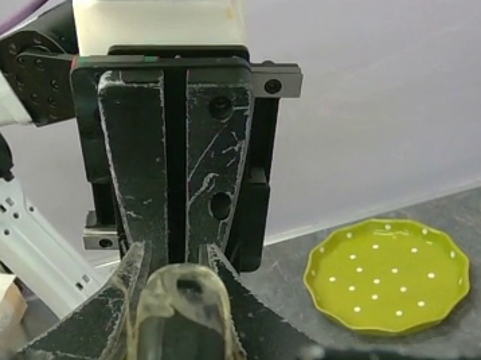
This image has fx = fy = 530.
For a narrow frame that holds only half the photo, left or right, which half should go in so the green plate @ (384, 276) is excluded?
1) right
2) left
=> 2) left
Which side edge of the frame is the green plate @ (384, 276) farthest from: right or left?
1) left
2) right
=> 1) left
